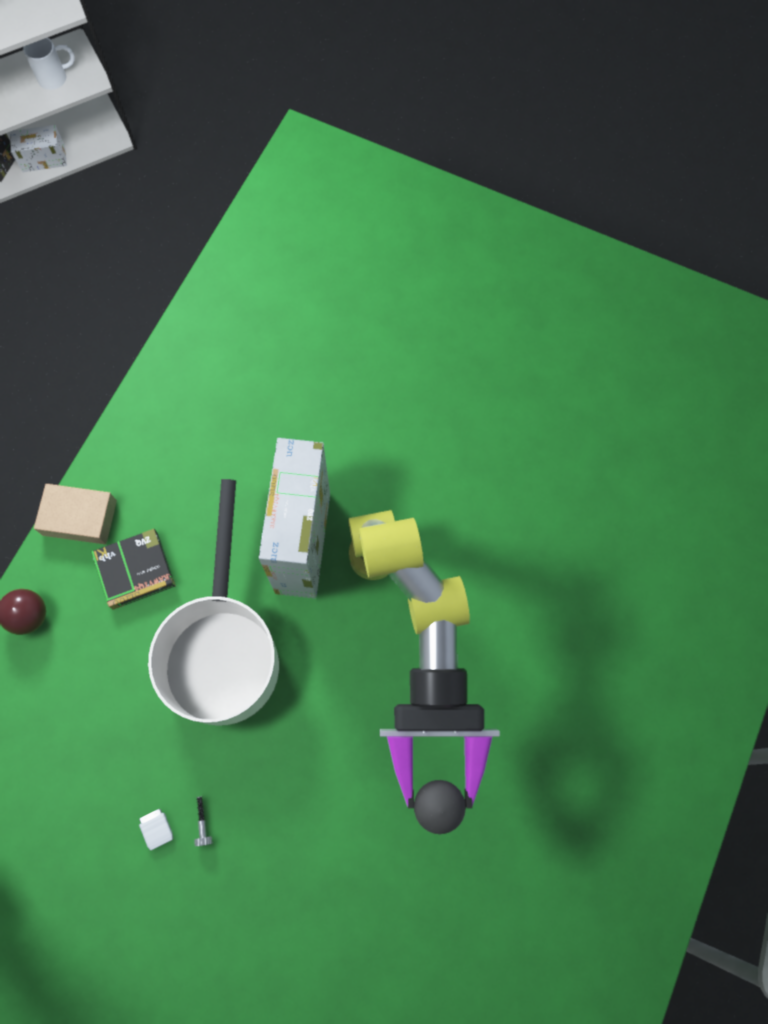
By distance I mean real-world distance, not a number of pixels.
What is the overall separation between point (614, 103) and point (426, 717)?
2151 millimetres

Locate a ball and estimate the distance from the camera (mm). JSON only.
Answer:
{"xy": [22, 611], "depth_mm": 1278}

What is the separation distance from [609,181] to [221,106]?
108.7cm

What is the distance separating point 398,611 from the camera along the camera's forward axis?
4.431 feet

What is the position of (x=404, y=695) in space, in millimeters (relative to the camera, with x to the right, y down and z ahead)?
(30, 266, 1314)

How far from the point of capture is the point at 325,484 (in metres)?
1.302

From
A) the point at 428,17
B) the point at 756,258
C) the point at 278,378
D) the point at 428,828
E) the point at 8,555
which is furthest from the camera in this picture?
the point at 428,17

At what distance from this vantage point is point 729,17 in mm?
2630

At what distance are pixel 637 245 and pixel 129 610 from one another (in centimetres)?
171.0

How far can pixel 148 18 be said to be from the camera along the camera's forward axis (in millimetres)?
2598

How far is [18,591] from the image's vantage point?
1.295 metres

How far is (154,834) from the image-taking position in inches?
48.90

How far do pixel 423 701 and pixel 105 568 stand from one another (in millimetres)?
592

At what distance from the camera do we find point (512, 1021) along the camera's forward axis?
46.80 inches

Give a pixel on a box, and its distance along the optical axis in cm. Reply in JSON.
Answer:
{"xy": [75, 514], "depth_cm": 134.8}

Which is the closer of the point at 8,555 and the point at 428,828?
the point at 428,828

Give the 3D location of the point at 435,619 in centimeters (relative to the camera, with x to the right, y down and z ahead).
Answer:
(5.6, 11.8, 99.2)

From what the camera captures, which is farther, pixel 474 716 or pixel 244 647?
pixel 244 647

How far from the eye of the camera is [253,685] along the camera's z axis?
131.1cm
